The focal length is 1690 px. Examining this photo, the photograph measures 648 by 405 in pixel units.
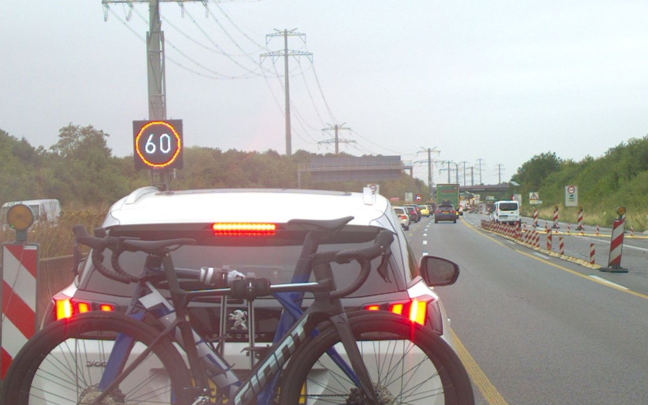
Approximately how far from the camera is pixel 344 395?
6465mm

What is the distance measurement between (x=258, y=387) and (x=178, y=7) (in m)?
34.2

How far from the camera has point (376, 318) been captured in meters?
6.46

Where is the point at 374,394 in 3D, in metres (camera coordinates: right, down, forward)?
(0.18, 0.66, 5.88)

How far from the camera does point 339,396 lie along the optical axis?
20.9ft

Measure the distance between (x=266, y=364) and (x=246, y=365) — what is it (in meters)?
0.56

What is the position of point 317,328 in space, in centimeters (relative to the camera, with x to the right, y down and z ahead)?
(-2, 44, 591)

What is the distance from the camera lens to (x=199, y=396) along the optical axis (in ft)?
20.3

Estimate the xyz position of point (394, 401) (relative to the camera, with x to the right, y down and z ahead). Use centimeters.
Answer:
(26, 74, 631)

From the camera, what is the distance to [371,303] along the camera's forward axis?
6.17 metres

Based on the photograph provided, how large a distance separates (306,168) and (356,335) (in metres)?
0.61

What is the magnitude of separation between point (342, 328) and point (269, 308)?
10.5 inches

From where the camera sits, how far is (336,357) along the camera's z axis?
5.87 m

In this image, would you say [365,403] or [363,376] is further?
[365,403]

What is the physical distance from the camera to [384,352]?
20.1ft

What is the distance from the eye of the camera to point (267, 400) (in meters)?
5.85

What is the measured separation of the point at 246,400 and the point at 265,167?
2.78ft

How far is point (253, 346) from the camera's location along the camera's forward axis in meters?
6.34

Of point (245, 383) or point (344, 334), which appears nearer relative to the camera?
point (344, 334)

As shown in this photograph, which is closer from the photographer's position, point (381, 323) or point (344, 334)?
point (344, 334)

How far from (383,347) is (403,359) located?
0.42m
